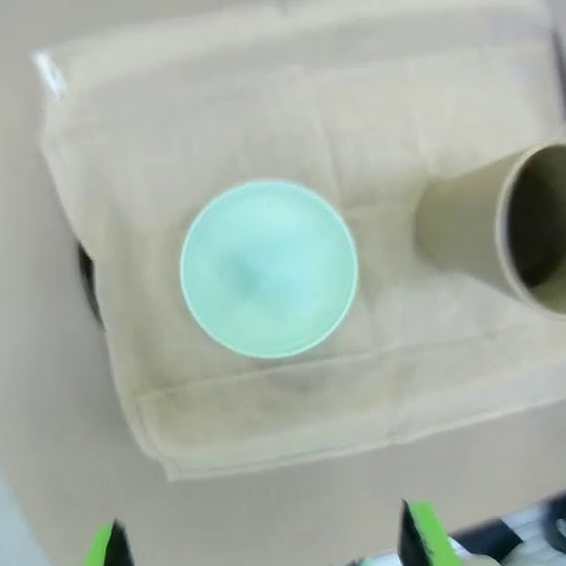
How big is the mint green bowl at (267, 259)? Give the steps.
True span ≈ 12.3 cm
Edge pixels: (269, 181), (269, 358)
Apparent span = 358 - 181 = 177 px
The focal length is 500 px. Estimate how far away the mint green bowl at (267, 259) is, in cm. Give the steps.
Depth = focal length × true span / apparent span = 500 × 12.3 / 177 = 34.7 cm
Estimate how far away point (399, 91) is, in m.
0.347
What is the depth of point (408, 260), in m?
0.377
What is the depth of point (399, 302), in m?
0.388
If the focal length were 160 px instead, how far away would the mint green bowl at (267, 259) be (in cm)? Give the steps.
Depth = focal length × true span / apparent span = 160 × 12.3 / 177 = 11.1 cm
